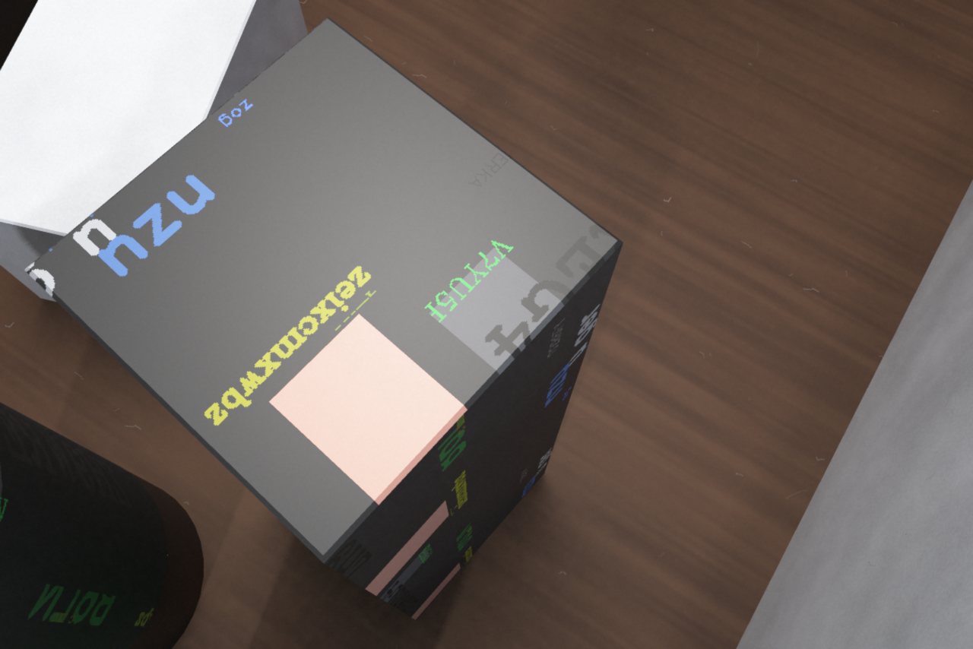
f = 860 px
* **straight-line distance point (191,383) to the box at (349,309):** 1.1 inches
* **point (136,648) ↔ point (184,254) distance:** 7.4 inches
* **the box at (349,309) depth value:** 5.6 inches
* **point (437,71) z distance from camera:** 15.8 inches
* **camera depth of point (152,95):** 11.8 inches
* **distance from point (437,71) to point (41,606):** 11.1 inches
